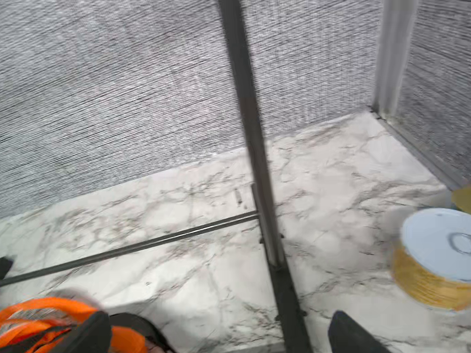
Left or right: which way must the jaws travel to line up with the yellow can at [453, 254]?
Right, no doubt.
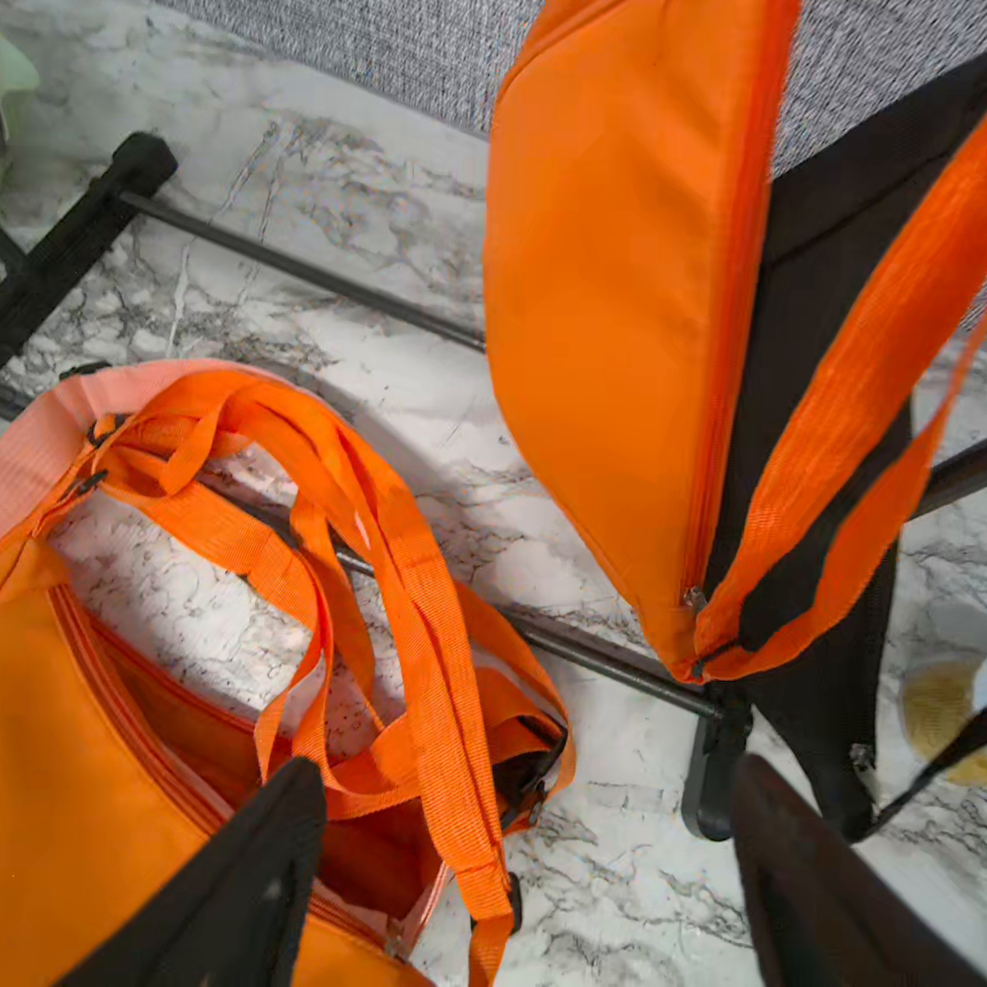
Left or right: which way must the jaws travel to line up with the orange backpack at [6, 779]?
Left, no doubt.
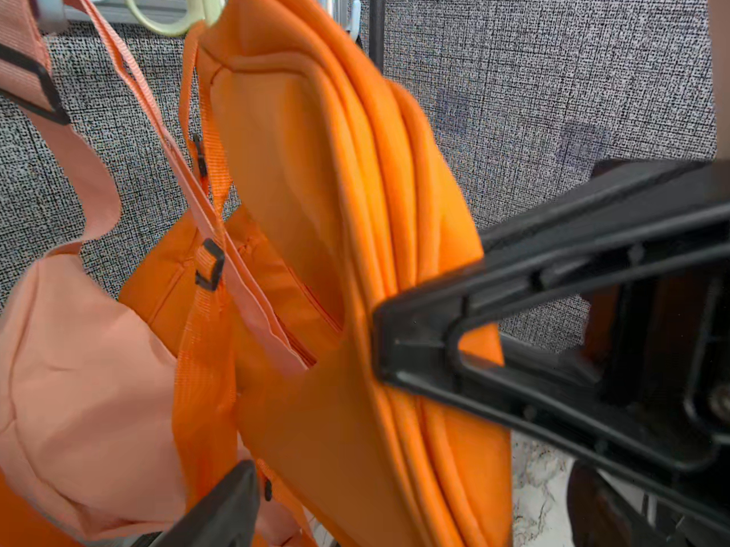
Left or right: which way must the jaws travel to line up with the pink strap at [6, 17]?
Left, no doubt.
